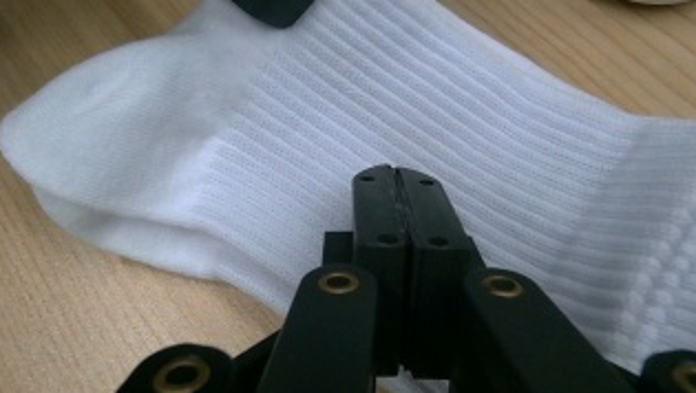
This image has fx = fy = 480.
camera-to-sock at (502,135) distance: 0.113 metres
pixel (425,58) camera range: 0.118 metres
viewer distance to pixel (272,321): 0.099 metres
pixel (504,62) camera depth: 0.119 metres
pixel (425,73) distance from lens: 0.117 metres
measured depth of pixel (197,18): 0.135 metres
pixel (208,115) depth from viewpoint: 0.115 metres
